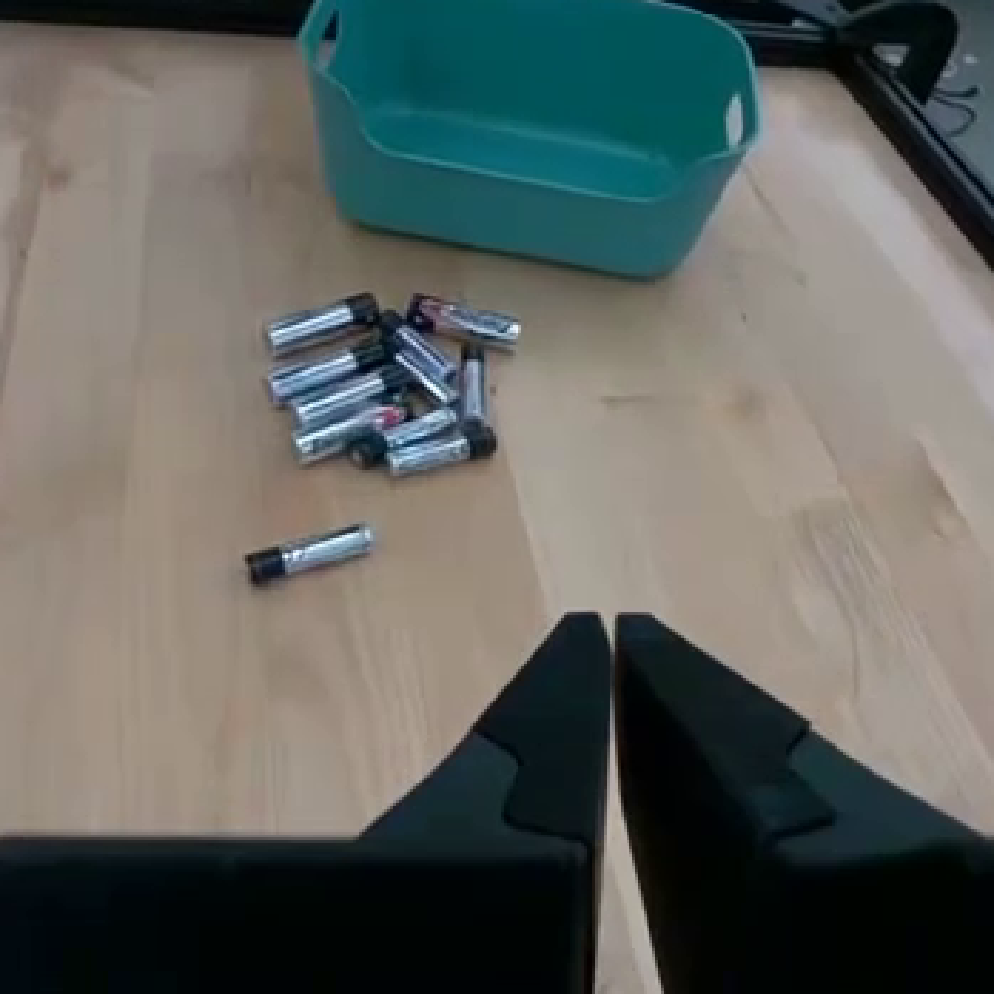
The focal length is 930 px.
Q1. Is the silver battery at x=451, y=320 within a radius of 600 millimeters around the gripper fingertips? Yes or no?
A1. yes

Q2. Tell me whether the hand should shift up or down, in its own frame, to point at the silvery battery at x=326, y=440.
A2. down

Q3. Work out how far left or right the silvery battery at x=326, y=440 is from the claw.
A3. left by 86 millimeters

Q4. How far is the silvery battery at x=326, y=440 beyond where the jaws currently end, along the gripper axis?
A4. 233 millimeters

